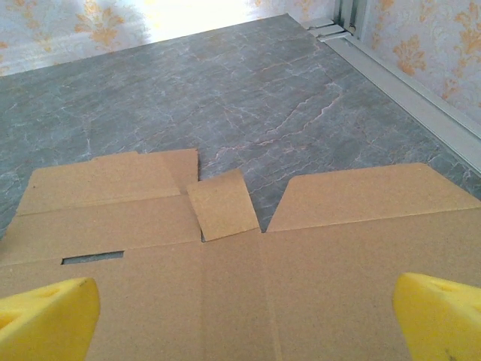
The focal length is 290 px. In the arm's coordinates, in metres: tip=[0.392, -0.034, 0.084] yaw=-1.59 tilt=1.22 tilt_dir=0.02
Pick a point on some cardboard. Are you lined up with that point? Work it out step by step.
Cardboard: pixel (301, 289)
Spot straight below the gripper: (260, 345)
Gap right in the picture: about 0.023 m
Gap up in the picture: about 0.027 m
Picture right, in the arm's axes = (cos(yaw), sin(yaw)) = (cos(-1.59), sin(-1.59)) = (-0.019, -1.000)
Picture up, in the arm's axes = (-sin(yaw), cos(yaw)) = (1.000, -0.019)
Move = gap right * picture right + gap up * picture up = 0.023 * (-0.019, -1.000) + 0.027 * (1.000, -0.019) = (0.027, -0.024) m
New position = tip + move = (0.392, -0.034) + (0.027, -0.024) = (0.419, -0.058) m
Distance to move = sqrt(0.027^2 + (-0.024)^2) = 0.036 m
Lined up (within 0.02 m)? 0.036 >= 0.02, so no
